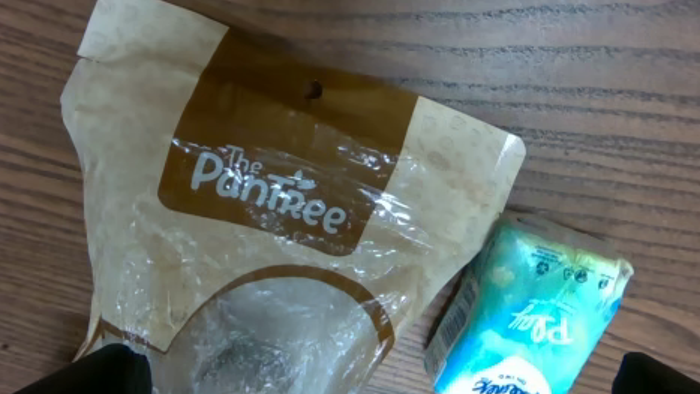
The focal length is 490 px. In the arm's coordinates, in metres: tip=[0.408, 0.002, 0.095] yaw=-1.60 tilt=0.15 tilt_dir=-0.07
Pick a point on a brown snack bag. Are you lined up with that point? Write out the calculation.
Brown snack bag: at (270, 231)
Going straight down, the gripper lands at: (372, 228)
Error right in the image ≈ -0.036 m
Error up in the image ≈ 0.000 m
Image right, in the arm's axes = (cos(yaw), sin(yaw)) = (cos(-1.60), sin(-1.60)) = (-0.029, -1.000)
Image up, in the arm's axes = (-sin(yaw), cos(yaw)) = (1.000, -0.029)
Move = error right · image right + error up · image up = -0.036 · (-0.029, -1.000) + 0.000 · (1.000, -0.029) = (0.001, 0.036) m
Target = tip + move = (0.408, 0.002) + (0.001, 0.036) = (0.409, 0.038) m
Distance to move = √(0.001² + 0.036²) = 0.036 m
Lined up (within 0.02 m)? 0.036 ≥ 0.02, so no
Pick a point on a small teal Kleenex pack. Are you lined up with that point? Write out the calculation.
Small teal Kleenex pack: at (532, 324)
Going straight down, the gripper lands at: (372, 228)
Error right in the image ≈ 0.059 m
Error up in the image ≈ -0.033 m
Image right, in the arm's axes = (cos(yaw), sin(yaw)) = (cos(-1.60), sin(-1.60)) = (-0.029, -1.000)
Image up, in the arm's axes = (-sin(yaw), cos(yaw)) = (1.000, -0.029)
Move = error right · image right + error up · image up = 0.059 · (-0.029, -1.000) + (-0.033) · (1.000, -0.029) = (-0.035, -0.058) m
Target = tip + move = (0.408, 0.002) + (-0.035, -0.058) = (0.373, -0.056) m
Distance to move = √((-0.035)² + (-0.058)²) = 0.068 m
Lined up (within 0.02 m)? 0.068 ≥ 0.02, so no
